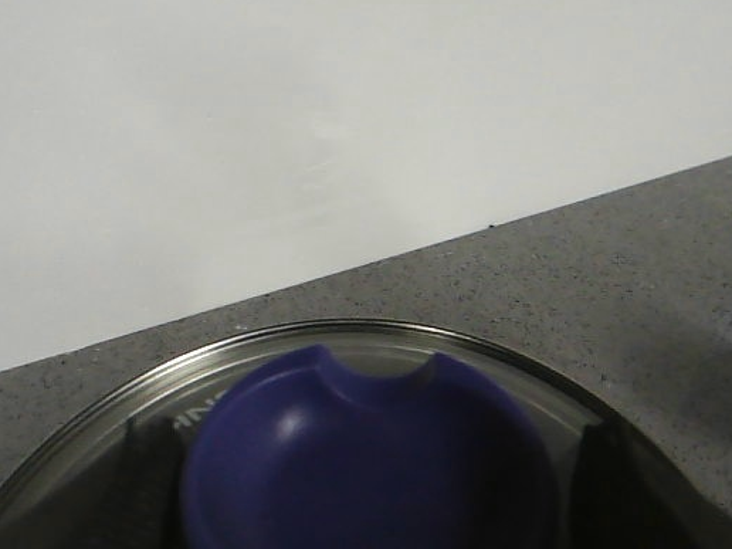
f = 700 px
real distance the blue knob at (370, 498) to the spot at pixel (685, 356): 362 millimetres.
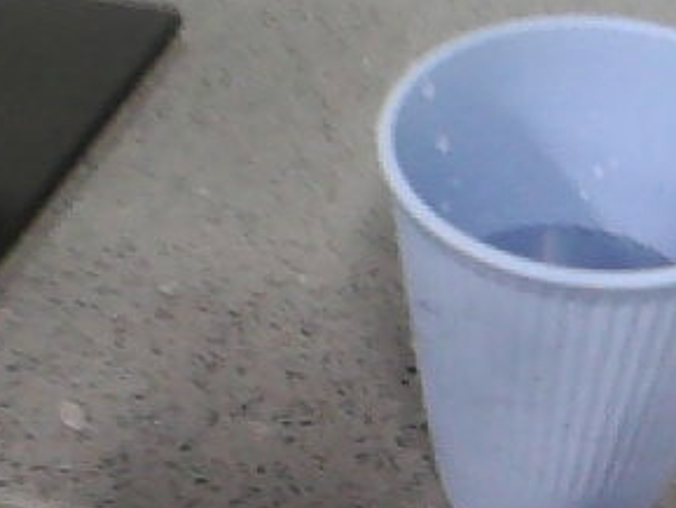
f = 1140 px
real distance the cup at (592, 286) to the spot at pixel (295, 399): 137 millimetres.
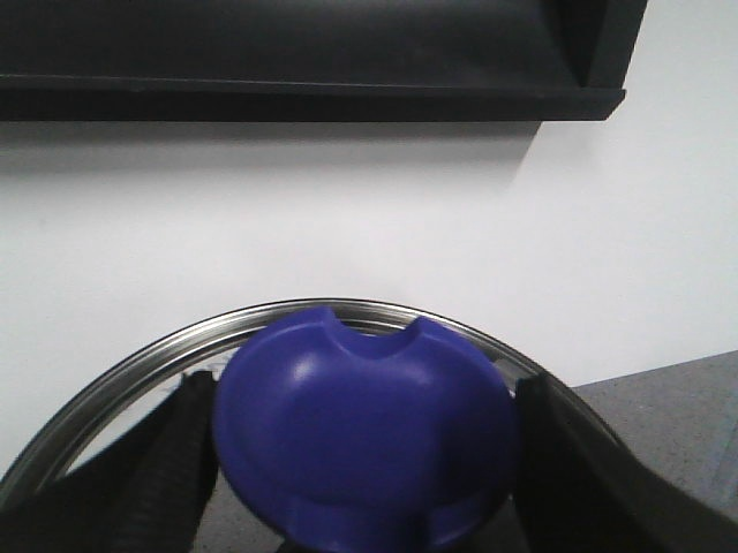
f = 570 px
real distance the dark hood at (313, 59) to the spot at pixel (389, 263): 190 millimetres.
